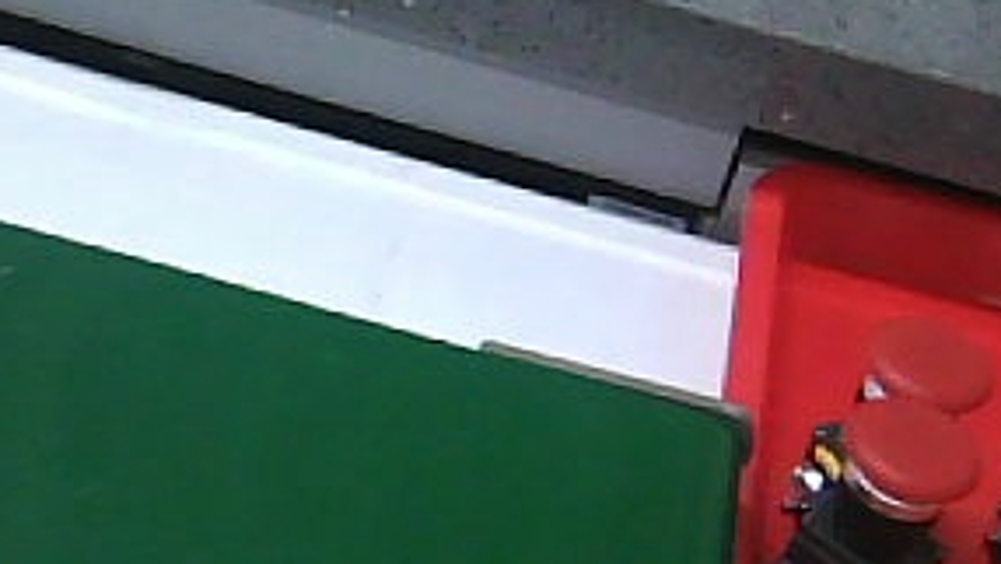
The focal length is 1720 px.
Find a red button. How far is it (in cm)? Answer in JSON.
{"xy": [922, 359], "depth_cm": 49.2}
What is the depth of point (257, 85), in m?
0.662
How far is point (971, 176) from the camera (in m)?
0.598
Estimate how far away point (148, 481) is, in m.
0.419
